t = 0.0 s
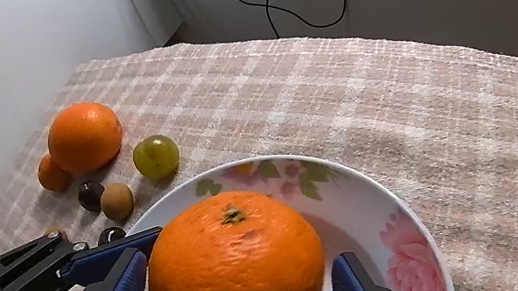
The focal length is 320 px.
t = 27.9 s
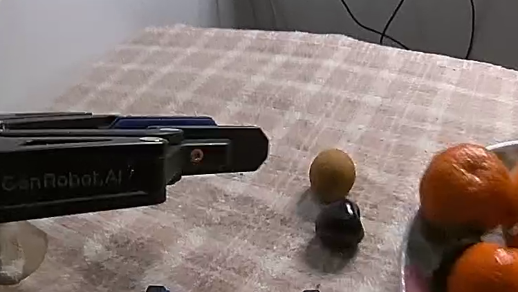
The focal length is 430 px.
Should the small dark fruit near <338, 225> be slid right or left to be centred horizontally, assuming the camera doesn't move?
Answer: left
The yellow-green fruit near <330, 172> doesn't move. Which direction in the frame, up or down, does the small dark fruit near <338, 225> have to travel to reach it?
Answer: up
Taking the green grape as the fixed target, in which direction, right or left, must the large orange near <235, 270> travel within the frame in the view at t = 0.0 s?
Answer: left
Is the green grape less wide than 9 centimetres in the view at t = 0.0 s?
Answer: yep
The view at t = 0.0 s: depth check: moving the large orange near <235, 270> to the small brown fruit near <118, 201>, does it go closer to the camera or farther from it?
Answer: farther
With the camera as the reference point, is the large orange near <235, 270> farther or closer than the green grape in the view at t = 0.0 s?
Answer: closer
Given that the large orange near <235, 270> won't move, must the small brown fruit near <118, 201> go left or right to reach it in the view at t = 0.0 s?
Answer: right
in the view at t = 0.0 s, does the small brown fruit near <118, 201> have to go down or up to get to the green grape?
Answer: up
